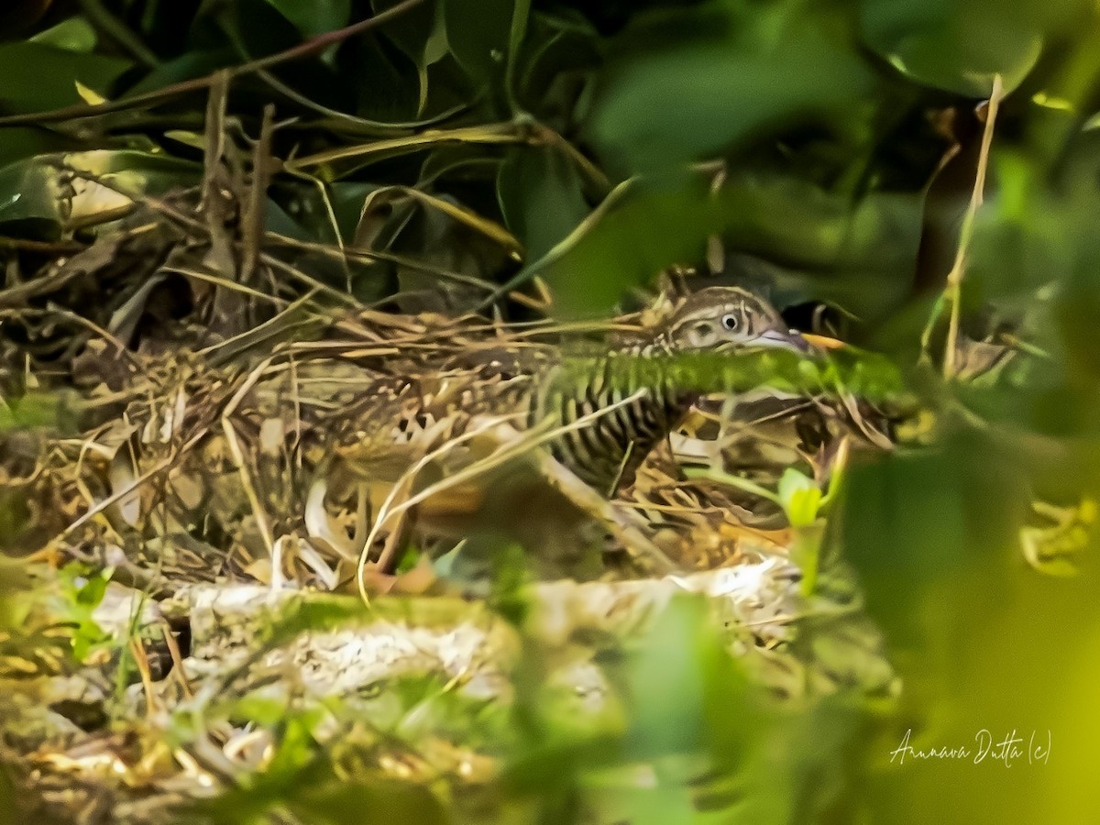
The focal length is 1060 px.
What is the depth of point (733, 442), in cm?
28.6
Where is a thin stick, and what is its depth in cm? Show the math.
Location: (968, 231)
Edges: (944, 376), (999, 75)
Span in the image = sqrt((999 - 944)**2 + (376 - 75)**2) = 306 px
Actual span ~ 8.3 cm
Distance = focal length * actual span / span in the image = 1060 * 8.3 / 306 = 28.8 cm
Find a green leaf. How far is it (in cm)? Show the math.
Location: (721, 97)
Edges: (588, 126), (867, 66)
Span in the image = sqrt((867 - 588)**2 + (126 - 66)**2) = 285 px
Actual span ~ 7.6 cm
Distance = focal length * actual span / span in the image = 1060 * 7.6 / 285 = 28.3 cm
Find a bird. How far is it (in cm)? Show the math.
Location: (543, 412)
Edges: (328, 489), (797, 334)
Span in the image = sqrt((797 - 328)**2 + (489 - 334)**2) = 494 px
Actual span ~ 13.2 cm
Distance = focal length * actual span / span in the image = 1060 * 13.2 / 494 = 28.3 cm
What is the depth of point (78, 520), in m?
0.287
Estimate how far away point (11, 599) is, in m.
0.288
